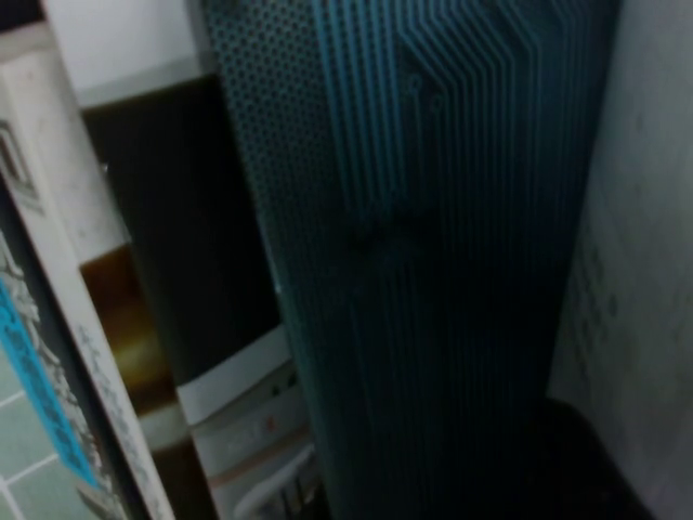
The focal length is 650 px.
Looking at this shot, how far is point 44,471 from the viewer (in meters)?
0.266

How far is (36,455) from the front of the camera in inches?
10.68
